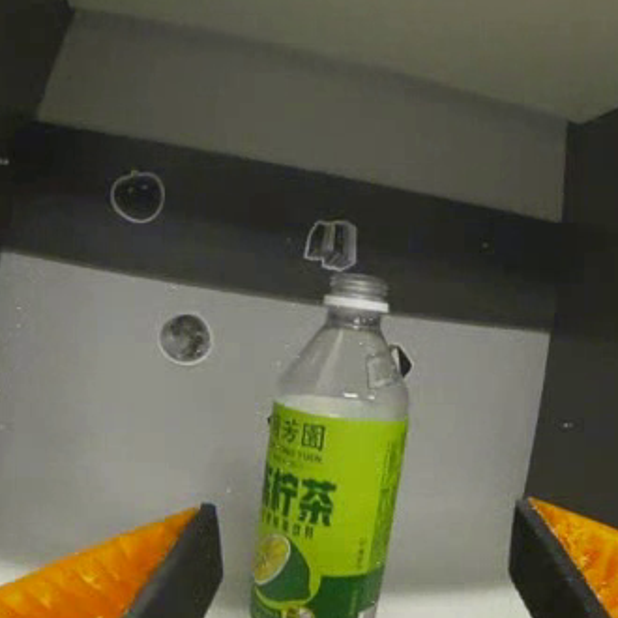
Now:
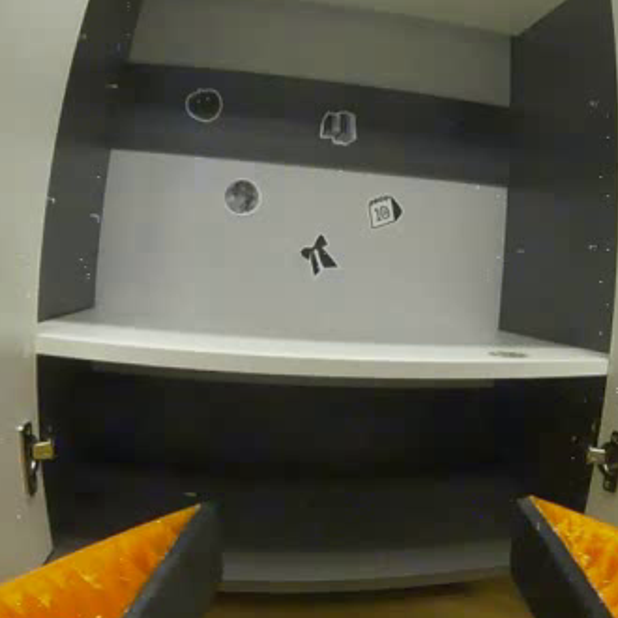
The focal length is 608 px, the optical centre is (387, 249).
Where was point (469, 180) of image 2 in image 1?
[500, 323]
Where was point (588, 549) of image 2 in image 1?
on the gripper
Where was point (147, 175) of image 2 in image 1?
[51, 295]
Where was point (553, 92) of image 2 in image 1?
out of view
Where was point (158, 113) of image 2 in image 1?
[71, 203]
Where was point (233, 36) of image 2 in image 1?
[189, 93]
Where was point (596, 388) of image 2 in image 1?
out of view
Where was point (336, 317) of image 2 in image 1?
hidden
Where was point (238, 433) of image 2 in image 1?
out of view
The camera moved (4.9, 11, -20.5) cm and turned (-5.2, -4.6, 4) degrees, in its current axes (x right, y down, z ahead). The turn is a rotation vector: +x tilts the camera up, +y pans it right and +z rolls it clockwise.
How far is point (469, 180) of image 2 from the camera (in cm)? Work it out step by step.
Same point in image 1: (500, 323)
Lens distortion: too large to triangulate
Depth by eye ≈ 71.4 cm
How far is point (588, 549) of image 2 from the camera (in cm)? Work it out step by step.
Same point in image 1: it moves with the camera, so can't triangulate
Depth by eye ≈ 11.5 cm
